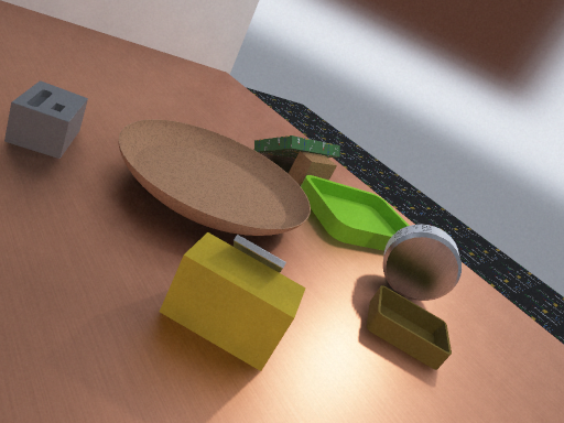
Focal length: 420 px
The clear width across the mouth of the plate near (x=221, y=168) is 23cm.
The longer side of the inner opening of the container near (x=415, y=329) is 7cm.
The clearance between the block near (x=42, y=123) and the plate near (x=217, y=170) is 4cm.
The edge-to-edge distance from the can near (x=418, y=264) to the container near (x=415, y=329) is 4cm.
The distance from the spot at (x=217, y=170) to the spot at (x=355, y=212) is 23cm.
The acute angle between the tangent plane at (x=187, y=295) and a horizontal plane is 90 deg.
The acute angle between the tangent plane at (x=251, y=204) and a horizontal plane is 0 deg.
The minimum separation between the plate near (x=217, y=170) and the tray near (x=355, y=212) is 4cm.
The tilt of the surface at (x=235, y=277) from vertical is 89 deg.
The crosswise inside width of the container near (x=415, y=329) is 5cm.
